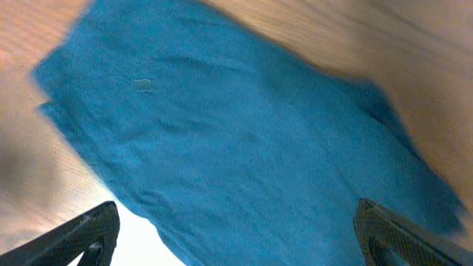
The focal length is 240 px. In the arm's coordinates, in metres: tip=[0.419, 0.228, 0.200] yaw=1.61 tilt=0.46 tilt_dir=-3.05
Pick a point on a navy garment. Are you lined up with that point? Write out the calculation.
Navy garment: at (239, 146)
Going straight down, the gripper lands at: (239, 165)
Gap right in the picture ≈ 0.000 m
Gap up in the picture ≈ 0.023 m
Picture right, in the arm's axes = (cos(yaw), sin(yaw)) = (cos(1.61), sin(1.61)) = (-0.039, 0.999)
Picture up, in the arm's axes = (-sin(yaw), cos(yaw)) = (-0.999, -0.039)
Move = gap right × picture right + gap up × picture up = 0.000 × (-0.039, 0.999) + 0.023 × (-0.999, -0.039) = (-0.023, -0.001) m
Goal = tip + move = (0.419, 0.228) + (-0.023, -0.001) = (0.396, 0.227) m
Distance to move = √((-0.023)² + (-0.001)²) = 0.023 m
Lined up (within 0.02 m)? 0.023 ≥ 0.02, so no
